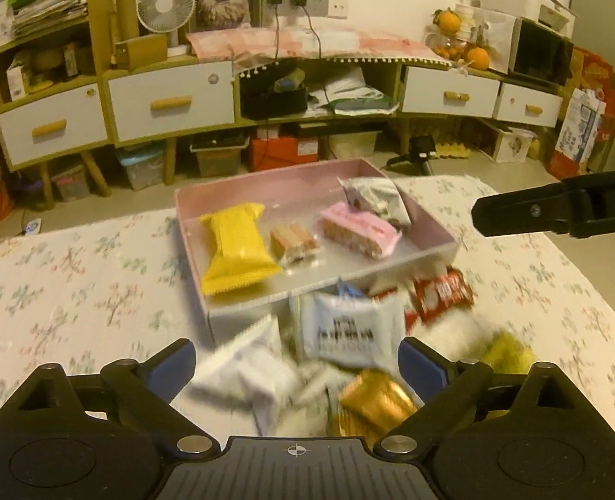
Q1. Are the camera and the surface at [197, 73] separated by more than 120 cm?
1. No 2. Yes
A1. 1

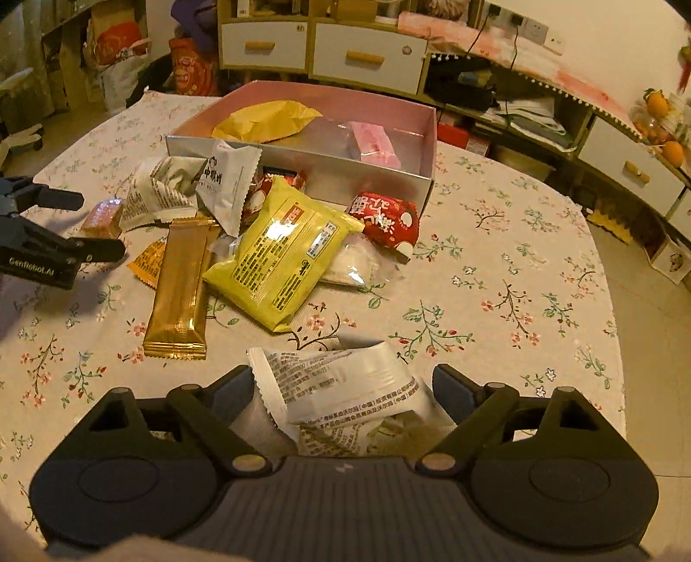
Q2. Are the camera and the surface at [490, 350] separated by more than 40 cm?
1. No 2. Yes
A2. 1

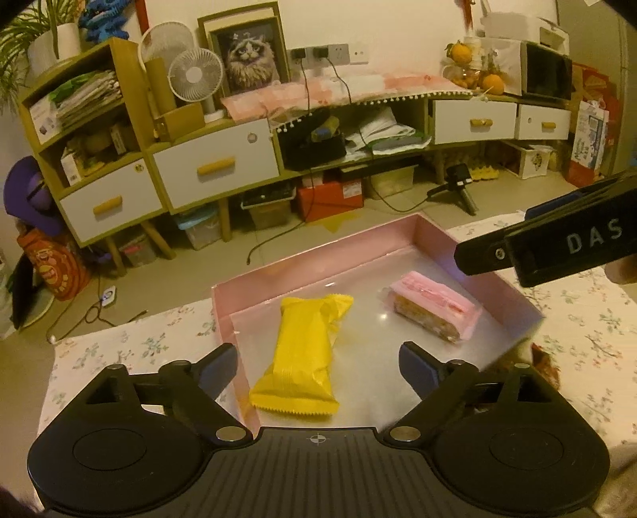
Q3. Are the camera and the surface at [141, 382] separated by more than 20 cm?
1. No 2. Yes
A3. 1

